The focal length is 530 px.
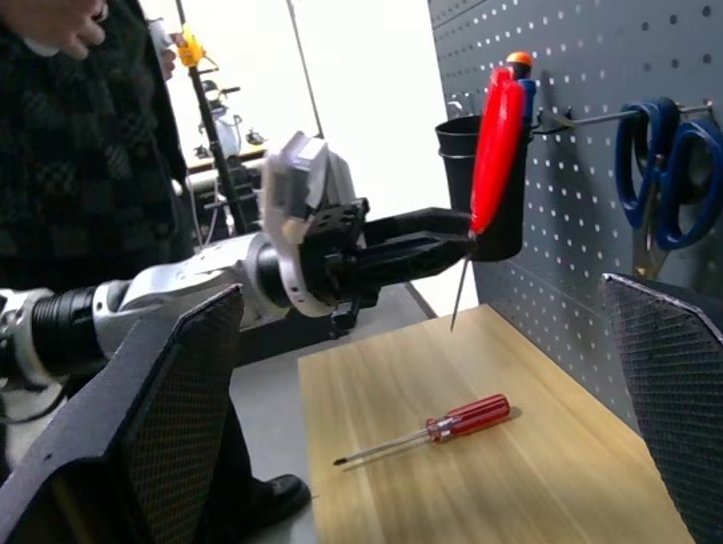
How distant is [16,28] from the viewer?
534mm

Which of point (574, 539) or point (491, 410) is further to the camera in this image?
point (491, 410)

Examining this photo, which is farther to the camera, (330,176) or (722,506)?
(330,176)

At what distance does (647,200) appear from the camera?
30.4cm

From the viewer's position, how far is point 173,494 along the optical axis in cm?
7.0

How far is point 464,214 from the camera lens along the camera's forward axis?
0.353 metres

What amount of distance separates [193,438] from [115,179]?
2.601 ft

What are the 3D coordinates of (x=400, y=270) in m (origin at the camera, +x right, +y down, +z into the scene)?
(0.024, -0.001, 0.327)

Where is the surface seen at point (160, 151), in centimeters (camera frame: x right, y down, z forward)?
(-31.6, -19.0, 83.3)

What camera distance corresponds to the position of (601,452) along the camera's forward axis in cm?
45.5

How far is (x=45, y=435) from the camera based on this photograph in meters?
0.062

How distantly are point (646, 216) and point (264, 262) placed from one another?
24.1cm

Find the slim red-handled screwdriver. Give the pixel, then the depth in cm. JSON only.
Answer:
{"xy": [426, 430], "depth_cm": 53.4}

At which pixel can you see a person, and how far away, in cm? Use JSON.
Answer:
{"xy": [51, 106], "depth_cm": 70.9}

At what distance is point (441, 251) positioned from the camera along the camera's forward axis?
12.63 inches

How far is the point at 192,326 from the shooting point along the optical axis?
0.256 feet

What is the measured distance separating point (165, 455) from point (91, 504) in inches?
0.40

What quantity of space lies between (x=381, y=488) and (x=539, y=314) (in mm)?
272

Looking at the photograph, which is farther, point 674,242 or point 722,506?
point 674,242
